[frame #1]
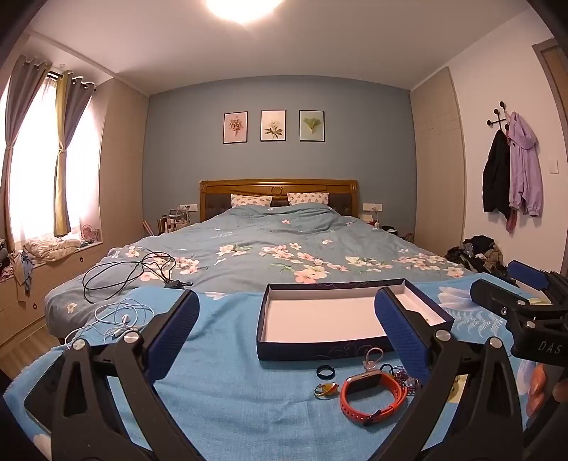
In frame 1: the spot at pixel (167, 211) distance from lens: 2.5 meters
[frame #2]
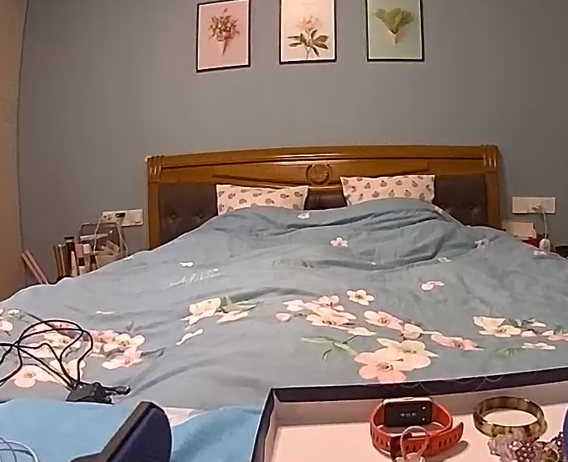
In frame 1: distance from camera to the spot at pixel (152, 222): 2.6 meters
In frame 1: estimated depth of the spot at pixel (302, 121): 2.3 meters
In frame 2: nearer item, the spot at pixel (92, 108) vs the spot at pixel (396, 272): The spot at pixel (396, 272)
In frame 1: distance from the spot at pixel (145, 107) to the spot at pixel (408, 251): 3.4 meters
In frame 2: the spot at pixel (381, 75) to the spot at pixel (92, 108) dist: 1.6 meters
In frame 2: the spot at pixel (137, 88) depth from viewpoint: 2.6 meters
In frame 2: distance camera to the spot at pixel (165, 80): 2.5 meters
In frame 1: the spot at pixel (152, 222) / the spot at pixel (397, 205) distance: 3.2 meters
